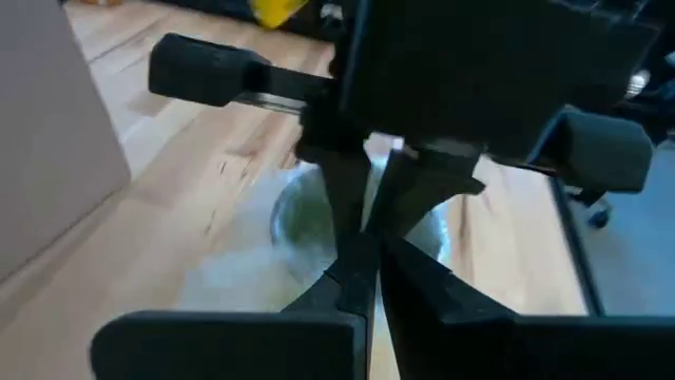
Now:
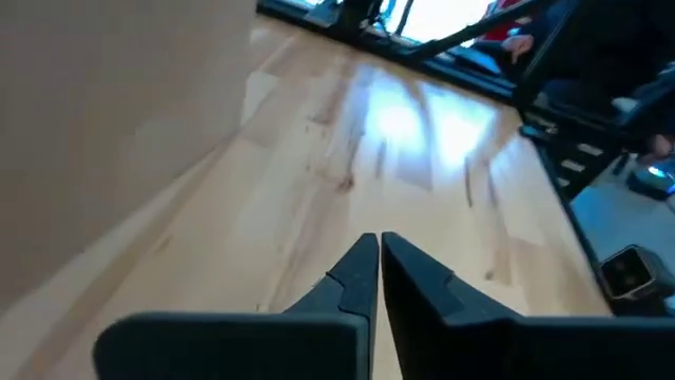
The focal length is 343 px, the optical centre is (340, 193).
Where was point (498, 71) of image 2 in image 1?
hidden
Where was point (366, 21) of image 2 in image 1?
[328, 7]
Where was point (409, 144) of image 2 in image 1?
hidden
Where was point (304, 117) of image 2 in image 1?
[226, 156]
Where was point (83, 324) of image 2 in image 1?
out of view
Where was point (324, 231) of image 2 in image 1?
hidden
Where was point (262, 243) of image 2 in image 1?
hidden
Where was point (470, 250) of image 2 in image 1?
hidden
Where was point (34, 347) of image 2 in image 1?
out of view
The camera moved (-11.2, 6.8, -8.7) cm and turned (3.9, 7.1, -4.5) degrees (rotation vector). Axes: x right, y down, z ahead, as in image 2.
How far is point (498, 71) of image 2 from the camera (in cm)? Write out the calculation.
Match in image 1: hidden, so can't triangulate
Depth by eye ≈ 70.8 cm
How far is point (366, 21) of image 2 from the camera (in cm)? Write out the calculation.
Match in image 1: (328, 7)
Lens distortion: small
Corrected for the turn = (328, 7) rotated by (-3.9, -7.1, 4.5) degrees = (300, 33)
Shift in x = 300 − 366 = -66 px
Pixels from centre = 300 − 340 = -40 px
Depth = (focal length × move right − pixels from centre × move ahead) ÷ shift = (343 × (-11.2) − (-40) × (-8.7)) ÷ (-66) = (-3841.6 − 348) ÷ (-66) = -4189.6 ÷ (-66) = 63.5 cm
